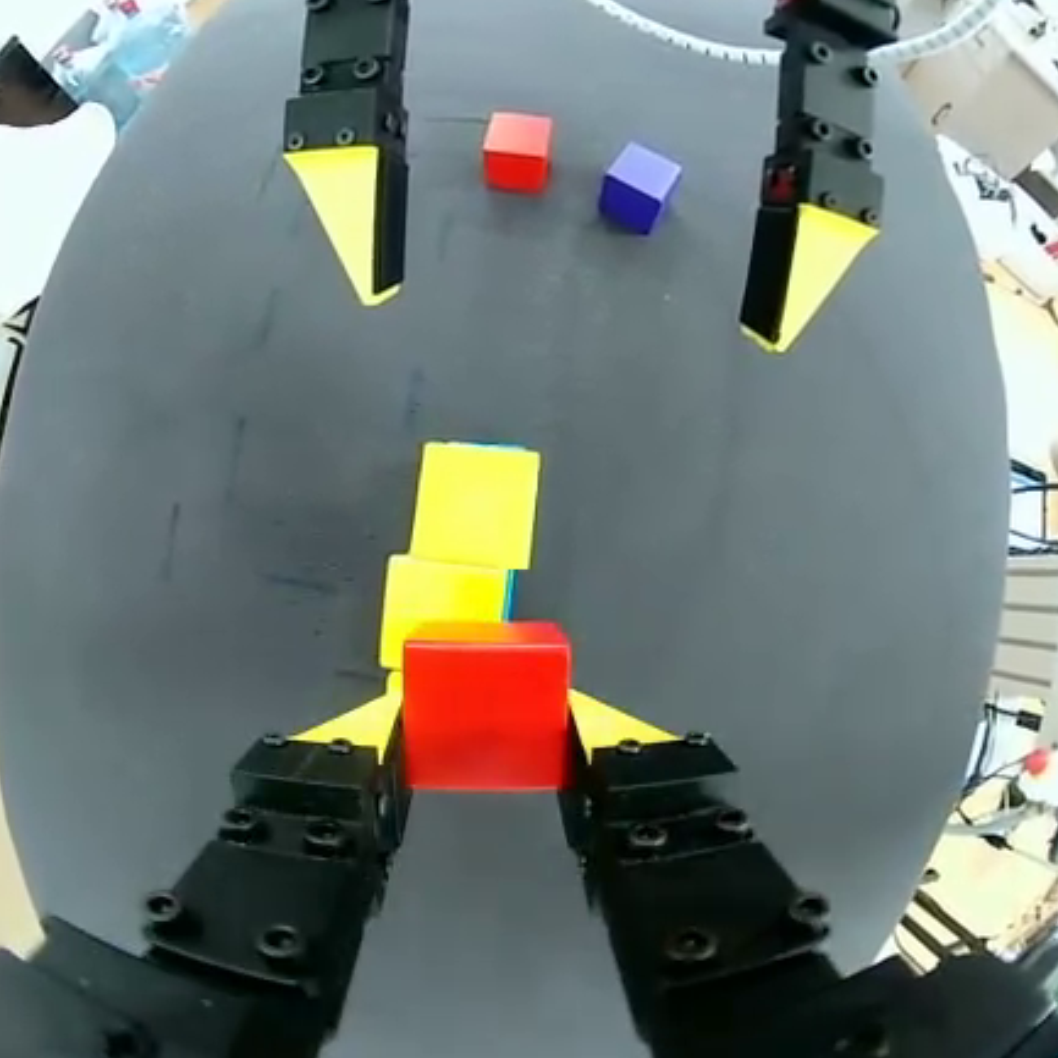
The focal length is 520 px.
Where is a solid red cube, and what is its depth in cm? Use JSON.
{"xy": [485, 680], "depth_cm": 9.4}
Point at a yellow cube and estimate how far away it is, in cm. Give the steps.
Position in the image: (472, 489)
Edges: (416, 498), (532, 511)
Apparent span = sqrt((532 - 416)^2 + (511 - 498)^2) = 117 px
Physical span ≈ 3.1 cm
Depth = focal length * physical span / apparent span = 520 * 3.1 / 117 = 13.8 cm
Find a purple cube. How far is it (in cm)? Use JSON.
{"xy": [641, 179], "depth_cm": 20.1}
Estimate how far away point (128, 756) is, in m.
0.22
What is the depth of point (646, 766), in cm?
7.4
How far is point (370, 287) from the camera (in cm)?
10.6
